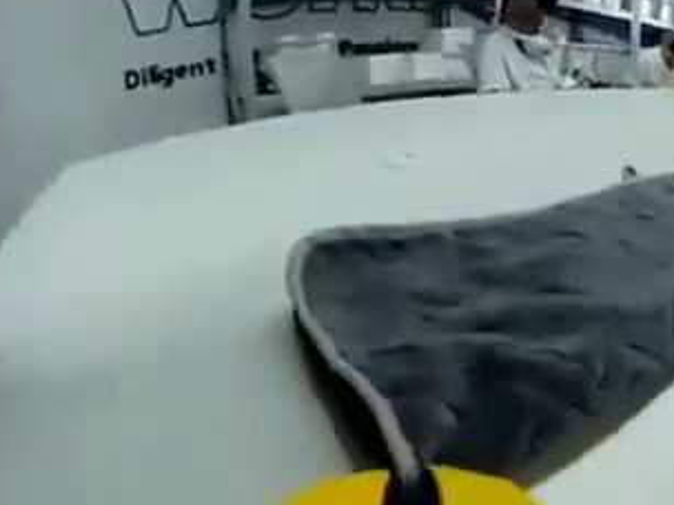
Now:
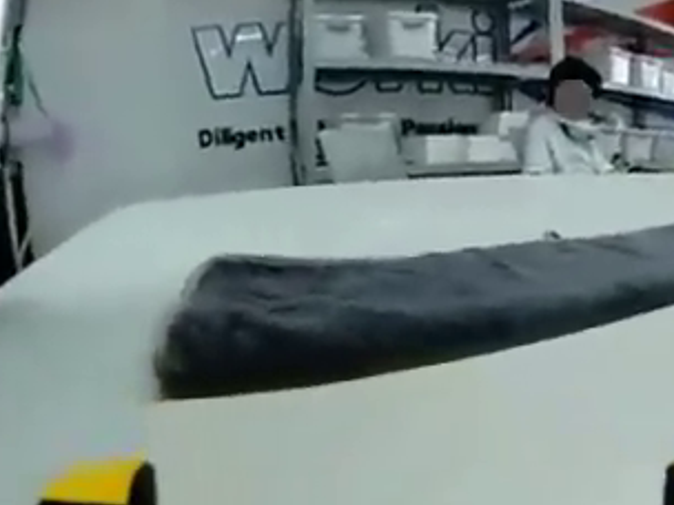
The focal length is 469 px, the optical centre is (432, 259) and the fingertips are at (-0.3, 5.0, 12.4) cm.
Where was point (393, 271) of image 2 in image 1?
[554, 235]
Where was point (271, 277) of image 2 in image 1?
[403, 261]
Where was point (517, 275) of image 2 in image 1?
[672, 229]
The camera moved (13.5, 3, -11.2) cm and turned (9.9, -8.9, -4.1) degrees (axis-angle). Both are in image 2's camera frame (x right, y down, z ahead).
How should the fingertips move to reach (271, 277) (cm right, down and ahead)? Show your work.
In image 1: (403, 261)
Lens distortion: small
Corrected for the turn = (403, 261) rotated by (-9.9, 8.9, 4.1) degrees = (473, 344)
Shift in x = 473 - 271 = 202 px
Pixels from centre = 473 - 432 = 41 px
Depth = (focal length * move right - pixels from centre * move ahead) / shift = (469 * 13.5 - 41 * (-11.2)) / 202 = (6331.5 - (-459.2)) / 202 = 6790.7 / 202 = 33.6 cm
Right of the camera ~ -12.1 cm
Down from the camera ~ 1.4 cm
Offset = (right, down, depth) - fingertips = (-12.1, 1.4, 33.6) - (-0.3, 5.0, 12.4) = (-11.8, -3.6, 21.2) cm
Between the fingers? no
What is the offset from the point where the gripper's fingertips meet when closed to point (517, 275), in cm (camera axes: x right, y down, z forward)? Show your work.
In image 1: (672, 229)
Lens distortion: too large to triangulate
Depth ~ 36.2 cm
Right of the camera = (x - centre x) * depth / focal length = (517 - 432) * 36.2 / 469 = 6.6 cm
Down from the camera = (y - centre y) * depth / focal length = (275 - 259) * 36.2 / 469 = 1.2 cm
Offset = (right, down, depth) - fingertips = (6.6, 1.2, 36.2) - (-0.3, 5.0, 12.4) = (6.9, -3.8, 23.8) cm
Between the fingers? no
